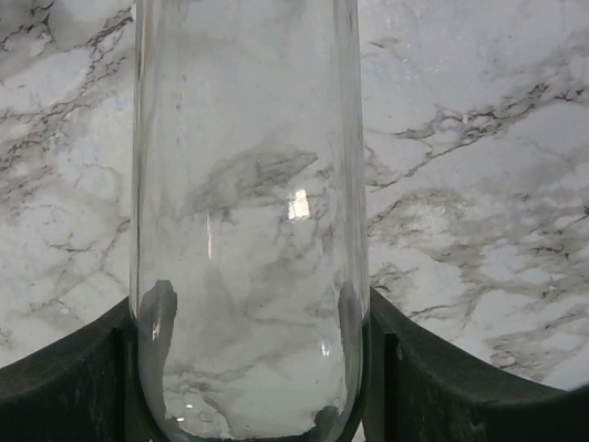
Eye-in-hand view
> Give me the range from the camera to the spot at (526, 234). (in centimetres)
28.3 cm.
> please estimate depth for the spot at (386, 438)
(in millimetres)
95 mm.
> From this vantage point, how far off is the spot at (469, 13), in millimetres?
254 mm.
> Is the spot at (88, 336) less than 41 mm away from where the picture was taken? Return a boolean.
False
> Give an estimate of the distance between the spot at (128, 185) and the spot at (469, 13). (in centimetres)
21.3 cm.
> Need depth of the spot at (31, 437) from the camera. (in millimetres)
61 mm.
